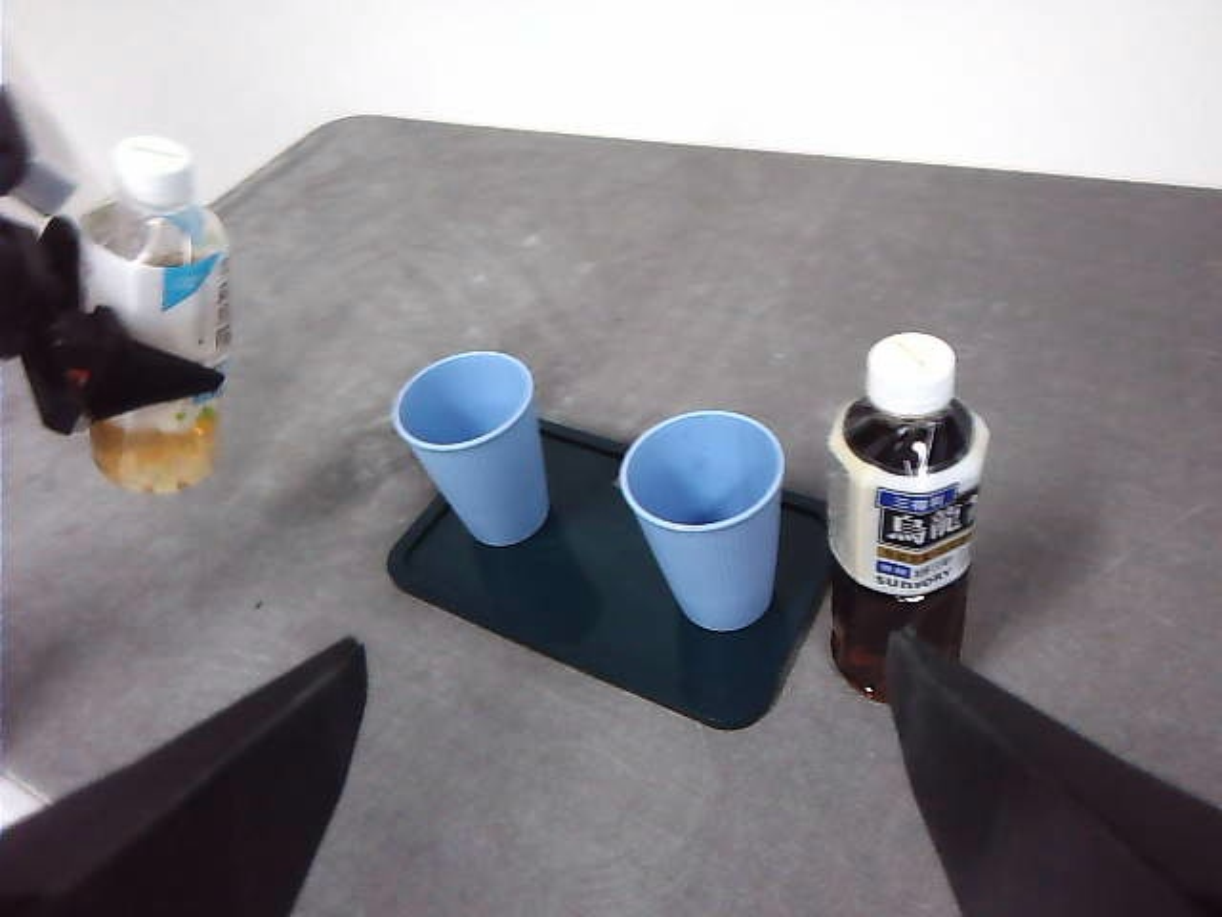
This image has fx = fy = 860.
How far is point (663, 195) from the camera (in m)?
0.826
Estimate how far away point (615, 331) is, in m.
0.696
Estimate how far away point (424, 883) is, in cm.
42.3
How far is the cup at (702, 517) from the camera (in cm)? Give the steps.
Actual size ≈ 12.2 cm
Opposite edges: (702, 411), (702, 627)
Size in the image = 627 - 411 = 216 px
Depth = focal length · actual size / size in the image = 860 · 12.2 / 216 = 48.6 cm
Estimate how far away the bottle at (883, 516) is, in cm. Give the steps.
Actual size ≈ 5.8 cm
Opposite edges: (829, 516), (974, 516)
Size in the image = 974 - 829 = 145 px
Depth = focal length · actual size / size in the image = 860 · 5.8 / 145 = 34.4 cm
